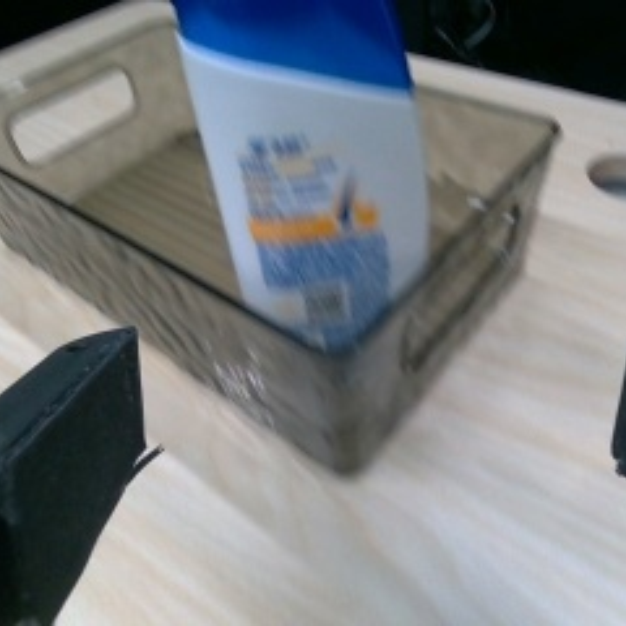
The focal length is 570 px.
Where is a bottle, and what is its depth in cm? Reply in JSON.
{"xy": [311, 170], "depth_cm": 14.8}
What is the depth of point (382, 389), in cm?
19.7
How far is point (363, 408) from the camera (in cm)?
19.3
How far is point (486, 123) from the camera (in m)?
0.256
